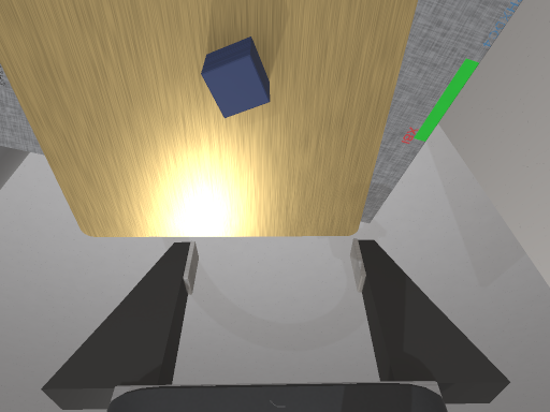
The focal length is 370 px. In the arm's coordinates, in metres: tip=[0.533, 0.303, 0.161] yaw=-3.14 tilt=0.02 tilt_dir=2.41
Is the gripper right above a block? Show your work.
Block: pixel (236, 77)
Spot straight below the gripper: (266, 36)
Gap right in the image ≈ -0.026 m
Gap up in the image ≈ -0.018 m
Image right, in the arm's axes = (cos(yaw), sin(yaw)) = (cos(-3.14), sin(-3.14)) = (-1.000, -0.002)
Image up, in the arm's axes = (-sin(yaw), cos(yaw)) = (0.002, -1.000)
Move = gap right × image right + gap up × image up = -0.026 × (-1.000, -0.002) + (-0.018) × (0.002, -1.000) = (0.026, 0.018) m
New position = tip + move = (0.533, 0.303) + (0.026, 0.018) = (0.559, 0.321) m
Distance to move = √(0.026² + 0.018²) = 0.032 m
Lined up (within 0.02 m)? 0.032 ≥ 0.02, so no
